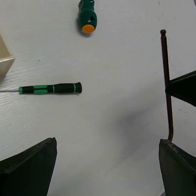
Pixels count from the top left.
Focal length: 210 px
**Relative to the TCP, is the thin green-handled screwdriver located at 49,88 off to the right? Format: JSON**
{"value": false}

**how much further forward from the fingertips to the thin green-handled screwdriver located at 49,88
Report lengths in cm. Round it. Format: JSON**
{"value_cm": 16}

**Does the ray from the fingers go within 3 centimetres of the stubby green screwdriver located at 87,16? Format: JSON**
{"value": false}

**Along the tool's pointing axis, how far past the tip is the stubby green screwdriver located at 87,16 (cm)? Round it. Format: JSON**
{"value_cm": 28}

